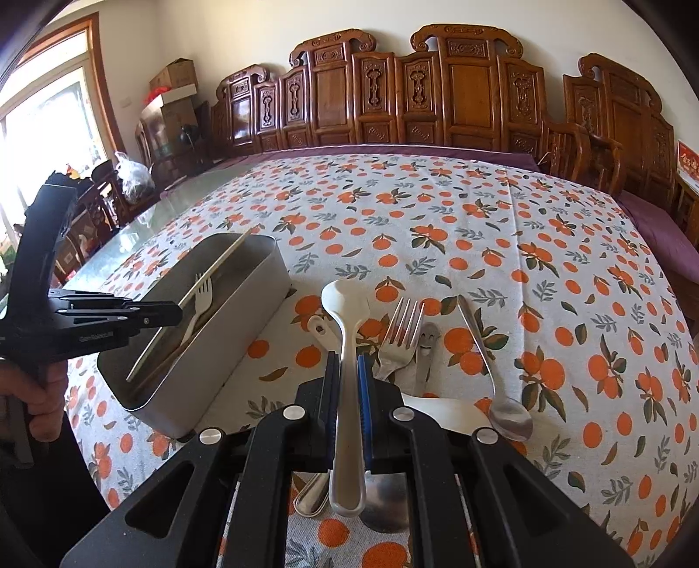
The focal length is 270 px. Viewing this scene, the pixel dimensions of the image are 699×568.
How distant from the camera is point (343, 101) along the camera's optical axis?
112.2 centimetres

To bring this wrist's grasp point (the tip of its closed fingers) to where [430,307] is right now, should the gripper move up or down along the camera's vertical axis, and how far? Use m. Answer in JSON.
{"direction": "up", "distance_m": 0.026}

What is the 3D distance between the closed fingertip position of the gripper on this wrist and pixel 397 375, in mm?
73

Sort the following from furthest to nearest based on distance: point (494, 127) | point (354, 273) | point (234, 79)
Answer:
point (234, 79) → point (494, 127) → point (354, 273)

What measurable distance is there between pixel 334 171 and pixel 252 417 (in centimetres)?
51.5

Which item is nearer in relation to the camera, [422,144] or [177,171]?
[422,144]

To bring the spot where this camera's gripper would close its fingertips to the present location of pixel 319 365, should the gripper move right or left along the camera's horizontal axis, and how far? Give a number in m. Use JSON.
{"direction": "left", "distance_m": 0.024}

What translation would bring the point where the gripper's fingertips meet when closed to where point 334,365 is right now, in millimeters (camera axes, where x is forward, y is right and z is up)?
(-19, -7, 7)

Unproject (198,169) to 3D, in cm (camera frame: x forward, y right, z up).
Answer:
(150.7, -102.9, 86.5)

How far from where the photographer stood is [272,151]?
1461 millimetres

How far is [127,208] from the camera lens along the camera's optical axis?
4.046 feet

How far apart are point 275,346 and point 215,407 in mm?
76

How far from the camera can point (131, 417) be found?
0.18m

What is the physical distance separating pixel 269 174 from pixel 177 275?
0.48m

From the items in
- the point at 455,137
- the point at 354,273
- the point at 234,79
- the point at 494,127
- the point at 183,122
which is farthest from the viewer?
the point at 183,122

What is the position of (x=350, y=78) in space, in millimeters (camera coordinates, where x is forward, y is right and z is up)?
(1039, 13, 1093)

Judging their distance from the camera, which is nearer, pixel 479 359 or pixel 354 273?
pixel 479 359

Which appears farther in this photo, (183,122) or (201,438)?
(183,122)

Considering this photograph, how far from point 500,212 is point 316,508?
0.41 m

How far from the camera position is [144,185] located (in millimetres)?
1369

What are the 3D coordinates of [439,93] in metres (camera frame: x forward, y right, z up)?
(0.908, 0.412, 0.907)

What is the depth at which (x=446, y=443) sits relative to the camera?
0.06m

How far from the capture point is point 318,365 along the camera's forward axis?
8.11 inches

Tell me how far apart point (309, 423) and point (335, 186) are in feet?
1.52

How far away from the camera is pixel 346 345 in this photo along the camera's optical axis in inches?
5.20

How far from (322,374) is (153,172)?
6.257 ft

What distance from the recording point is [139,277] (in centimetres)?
37.2
